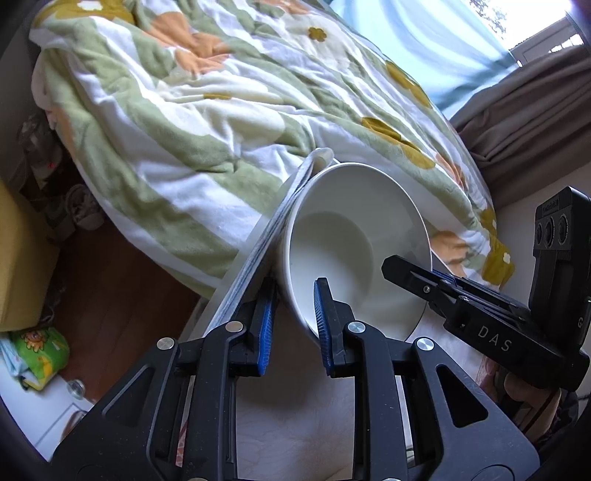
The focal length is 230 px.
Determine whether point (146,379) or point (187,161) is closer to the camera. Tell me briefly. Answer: Of point (146,379) and point (187,161), nearest the camera position is point (146,379).
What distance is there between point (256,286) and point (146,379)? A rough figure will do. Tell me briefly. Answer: A straight line from point (256,286) to point (146,379) would be 7cm long.
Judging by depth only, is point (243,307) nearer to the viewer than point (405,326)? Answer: yep
